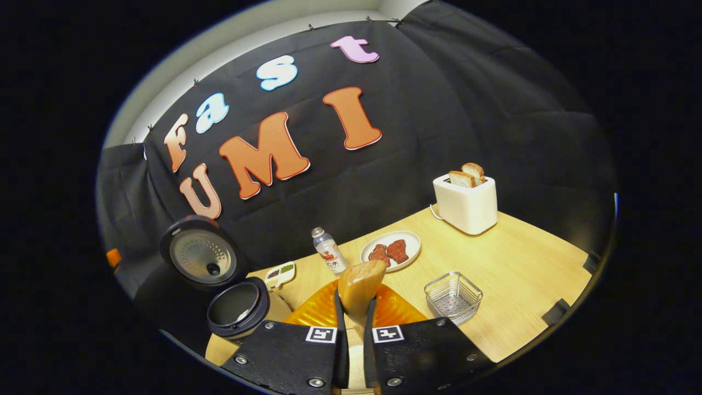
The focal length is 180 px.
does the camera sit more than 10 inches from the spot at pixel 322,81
yes

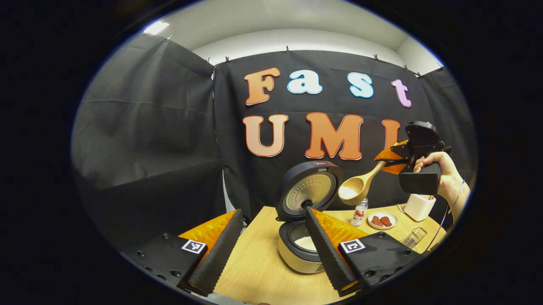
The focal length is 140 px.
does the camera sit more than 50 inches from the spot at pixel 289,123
no

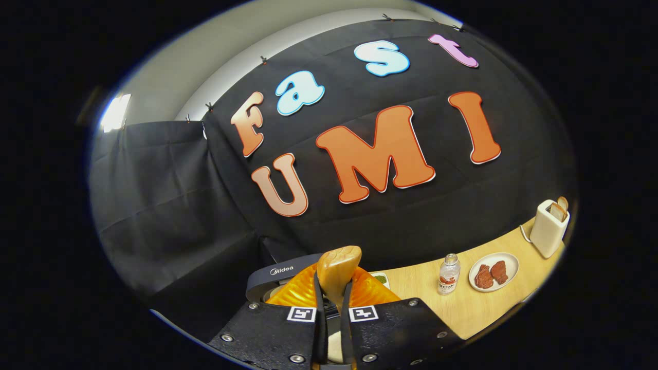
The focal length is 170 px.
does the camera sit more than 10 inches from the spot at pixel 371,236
yes

